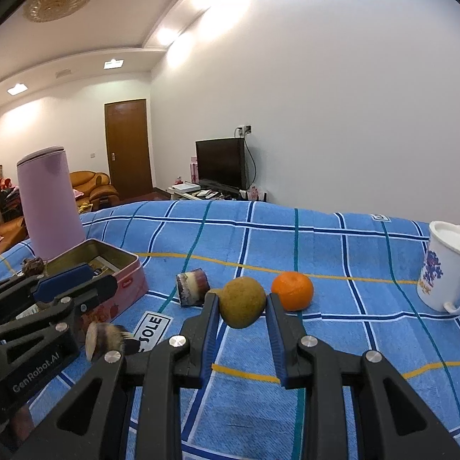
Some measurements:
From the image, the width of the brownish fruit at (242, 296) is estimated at 0.03 m.
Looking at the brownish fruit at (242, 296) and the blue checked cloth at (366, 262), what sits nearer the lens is the brownish fruit.
